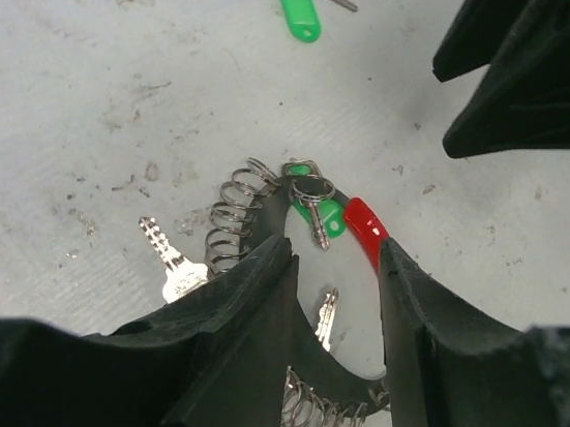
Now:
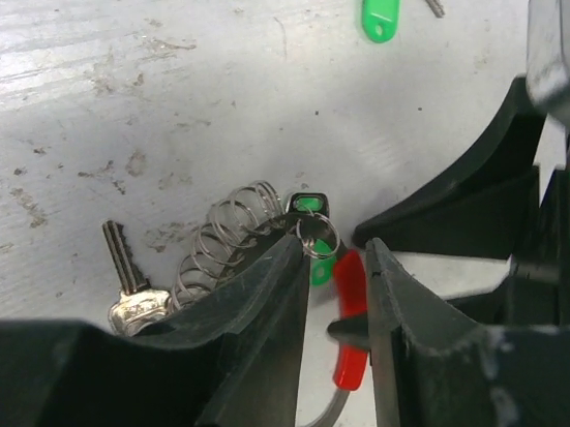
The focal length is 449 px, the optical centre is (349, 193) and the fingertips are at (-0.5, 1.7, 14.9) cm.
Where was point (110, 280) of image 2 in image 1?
[156, 264]
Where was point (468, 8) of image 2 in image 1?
out of view
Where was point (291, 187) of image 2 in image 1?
[281, 163]
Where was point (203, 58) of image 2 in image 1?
[179, 89]
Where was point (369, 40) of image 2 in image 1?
[303, 43]
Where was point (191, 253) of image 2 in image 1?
[213, 229]
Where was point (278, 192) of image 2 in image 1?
[269, 166]
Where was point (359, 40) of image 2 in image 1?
[295, 45]
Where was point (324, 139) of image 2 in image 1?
[295, 121]
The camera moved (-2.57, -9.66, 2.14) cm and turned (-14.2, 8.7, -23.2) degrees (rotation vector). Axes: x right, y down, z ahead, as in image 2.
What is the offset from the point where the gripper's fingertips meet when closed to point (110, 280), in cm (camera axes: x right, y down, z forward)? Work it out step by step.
Match in image 1: (156, 264)
Lens distortion: small
Without the rotation = (156, 264) rotated by (14.2, -8.7, 23.2) degrees = (76, 51)
Parallax in y = 51 - 280 = -229 px
Pixels from centre = 51 - 193 = -142 px
Depth = (focal length × move down - pixels from centre × move ahead) / parallax = (449 × (-9.66) - (-142) × 2.14) / (-229) = (-4337.34 - (-303.88)) / (-229) = -4033.46 / (-229) = 17.6 cm
Right of the camera = (x - centre x) × depth / focal length = (110 - 349) × 17.6 / 449 = -9.4 cm
Down from the camera = (y - centre y) × depth / focal length = (280 - 193) × 17.6 / 449 = 3.4 cm
From the fingertips = (right, down, depth) - fingertips = (-9.4, 3.4, 17.6) - (-0.5, 1.7, 14.9) = (-8.9, 1.7, 2.7) cm
Would the fingertips close on that exact spot? no
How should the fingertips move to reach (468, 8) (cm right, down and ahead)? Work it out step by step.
Match in image 1: out of view, so can't triangulate
Depth by eye ≈ 26.5 cm
Right of the camera = (x - centre x) × depth / focal length = (468 - 349) × 26.5 / 449 = 7.0 cm
Down from the camera = (y - centre y) × depth / focal length = (8 - 193) × 26.5 / 449 = -10.9 cm
From the fingertips = (right, down, depth) - fingertips = (7.0, -10.9, 26.5) - (-0.5, 1.7, 14.9) = (7.5, -12.6, 11.6) cm
Would the fingertips close on that exact spot? no
